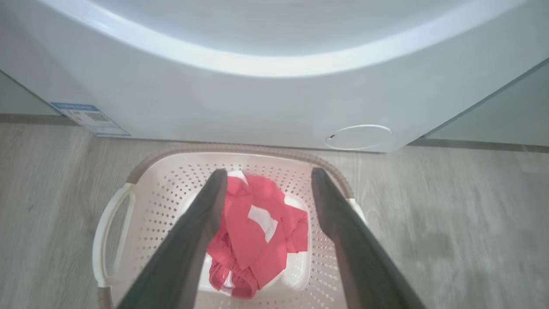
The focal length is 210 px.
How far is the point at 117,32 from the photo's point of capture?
8.10 inches

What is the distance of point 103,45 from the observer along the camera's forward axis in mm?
213

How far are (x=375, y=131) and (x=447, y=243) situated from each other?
12.35 inches

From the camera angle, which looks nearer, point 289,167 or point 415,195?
point 289,167

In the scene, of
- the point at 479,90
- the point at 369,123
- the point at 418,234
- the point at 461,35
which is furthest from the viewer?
the point at 418,234

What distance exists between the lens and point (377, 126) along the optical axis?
0.355 m

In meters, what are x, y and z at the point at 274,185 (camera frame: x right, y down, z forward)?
(0.001, 0.057, 0.396)

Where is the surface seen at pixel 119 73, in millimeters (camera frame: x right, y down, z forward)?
(-182, -95, 252)

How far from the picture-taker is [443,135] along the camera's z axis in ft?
1.348

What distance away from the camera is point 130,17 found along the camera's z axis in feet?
0.667

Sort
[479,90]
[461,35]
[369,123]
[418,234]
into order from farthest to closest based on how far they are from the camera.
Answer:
[418,234]
[369,123]
[479,90]
[461,35]

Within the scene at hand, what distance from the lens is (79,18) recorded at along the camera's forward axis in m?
0.189

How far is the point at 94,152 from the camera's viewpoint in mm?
451

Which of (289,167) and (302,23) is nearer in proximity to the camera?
(302,23)

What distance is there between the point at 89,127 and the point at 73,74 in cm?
17.8

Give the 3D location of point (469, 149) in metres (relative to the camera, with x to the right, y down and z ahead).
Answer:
(0.508, -0.013, 0.538)

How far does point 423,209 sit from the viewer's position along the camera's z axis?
466 mm

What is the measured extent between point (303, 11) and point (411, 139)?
325mm

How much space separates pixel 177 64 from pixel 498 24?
1.014ft

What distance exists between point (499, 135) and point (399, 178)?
20.5cm

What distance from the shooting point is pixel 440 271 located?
418 millimetres

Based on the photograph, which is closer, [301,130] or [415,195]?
[301,130]

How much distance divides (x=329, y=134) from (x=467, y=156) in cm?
42.1
